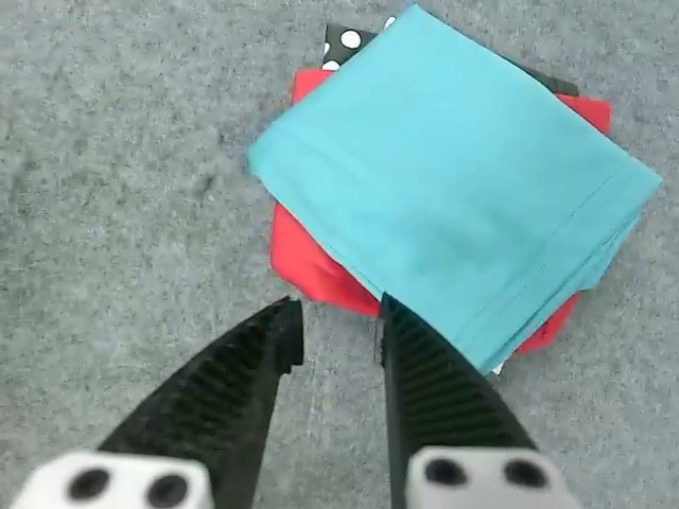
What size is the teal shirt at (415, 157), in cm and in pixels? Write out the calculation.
True size ~ 16.7 cm
Edge pixels: (322, 85), (583, 288)
Size in the image = sqrt((583 - 322)**2 + (288 - 85)**2) = 331 px
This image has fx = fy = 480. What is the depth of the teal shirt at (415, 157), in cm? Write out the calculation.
Depth = focal length * true size / size in the image = 480 * 16.7 / 331 = 24.2 cm
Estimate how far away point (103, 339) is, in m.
0.289
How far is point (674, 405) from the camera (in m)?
0.347
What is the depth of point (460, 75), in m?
0.256
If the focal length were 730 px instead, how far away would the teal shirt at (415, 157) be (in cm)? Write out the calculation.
Depth = focal length * true size / size in the image = 730 * 16.7 / 331 = 36.8 cm
